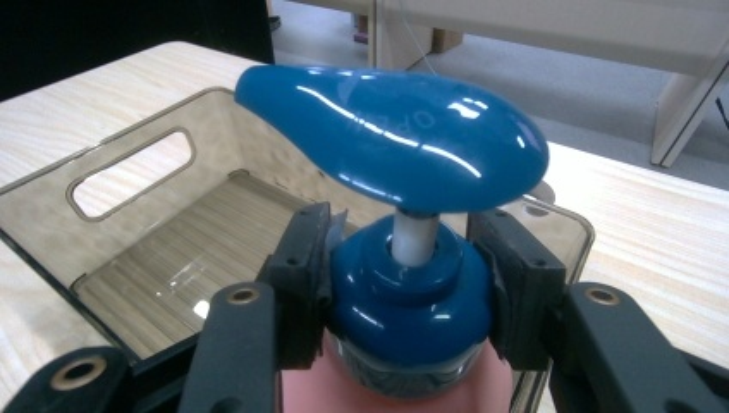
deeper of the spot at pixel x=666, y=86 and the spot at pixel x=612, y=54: The spot at pixel x=666, y=86.
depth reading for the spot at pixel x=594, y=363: 5 centimetres.
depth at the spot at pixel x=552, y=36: 129 centimetres.
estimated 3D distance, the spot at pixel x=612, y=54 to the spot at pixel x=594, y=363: 151 centimetres.
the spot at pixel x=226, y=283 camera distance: 24 centimetres.
